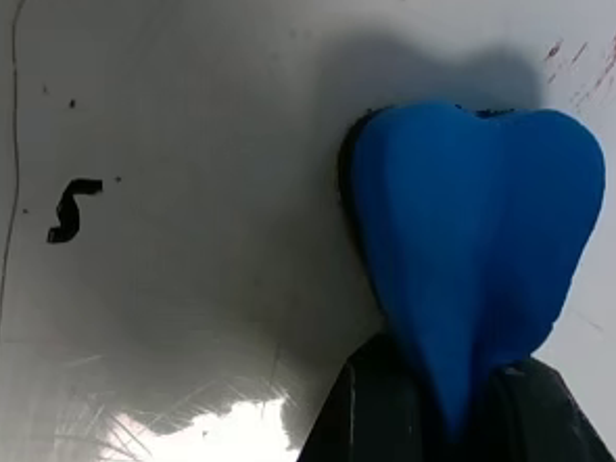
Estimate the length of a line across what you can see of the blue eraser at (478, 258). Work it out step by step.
Physical size ≈ 3.2 cm
Edge pixels: (372, 285), (589, 231)
Apparent size = √((589 − 372)² + (285 − 231)²) = 224 px
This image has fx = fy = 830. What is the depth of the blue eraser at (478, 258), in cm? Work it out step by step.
Depth = focal length × physical size ÷ apparent size = 830 × 3.2 ÷ 224 = 11.9 cm
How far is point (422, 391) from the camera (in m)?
0.11
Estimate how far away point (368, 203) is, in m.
0.11
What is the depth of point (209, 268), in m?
0.12
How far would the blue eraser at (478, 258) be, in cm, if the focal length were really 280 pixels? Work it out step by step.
Depth = focal length × physical size ÷ apparent size = 280 × 3.2 ÷ 224 = 4.0 cm
